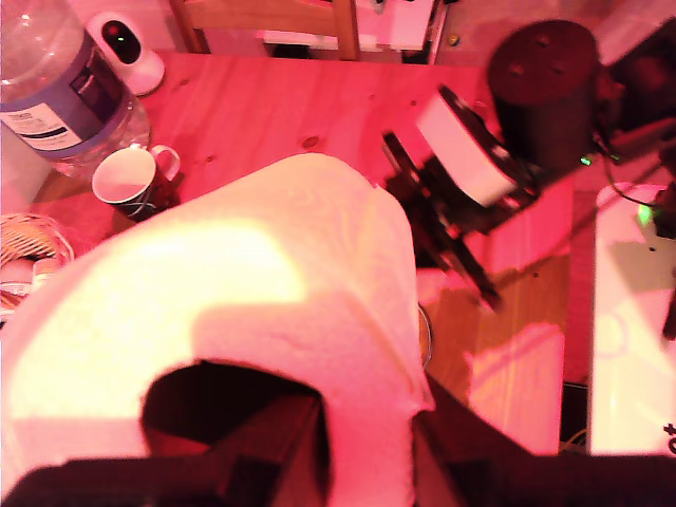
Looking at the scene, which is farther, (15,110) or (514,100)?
(15,110)

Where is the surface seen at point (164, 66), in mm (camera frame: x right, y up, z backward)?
(-293, 313, -778)

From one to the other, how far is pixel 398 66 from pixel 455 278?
1.148 ft

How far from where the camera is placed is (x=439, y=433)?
0.283 ft

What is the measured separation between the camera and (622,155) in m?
0.314

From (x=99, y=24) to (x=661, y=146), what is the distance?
0.711m

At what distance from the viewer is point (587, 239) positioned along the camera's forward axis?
0.546m

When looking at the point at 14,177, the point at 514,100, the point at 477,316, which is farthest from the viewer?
the point at 14,177

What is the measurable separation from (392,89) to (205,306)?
66.2cm

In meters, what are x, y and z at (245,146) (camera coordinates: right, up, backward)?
(-0.143, 0.162, -0.685)

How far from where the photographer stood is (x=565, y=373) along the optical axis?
492 millimetres

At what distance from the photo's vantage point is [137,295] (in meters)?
0.087

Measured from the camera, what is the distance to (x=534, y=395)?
48.2 cm

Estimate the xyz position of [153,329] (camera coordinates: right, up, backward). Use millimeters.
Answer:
(-35, -13, -89)

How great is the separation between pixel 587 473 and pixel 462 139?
0.812 feet

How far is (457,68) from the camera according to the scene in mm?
690

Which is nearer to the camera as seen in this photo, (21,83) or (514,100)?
(514,100)

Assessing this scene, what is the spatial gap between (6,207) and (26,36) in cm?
26.7

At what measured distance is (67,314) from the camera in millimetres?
88

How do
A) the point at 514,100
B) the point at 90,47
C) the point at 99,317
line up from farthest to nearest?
the point at 90,47
the point at 514,100
the point at 99,317

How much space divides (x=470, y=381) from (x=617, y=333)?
157mm

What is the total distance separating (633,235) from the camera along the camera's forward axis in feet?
1.748

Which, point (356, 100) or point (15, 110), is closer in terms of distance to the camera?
point (15, 110)
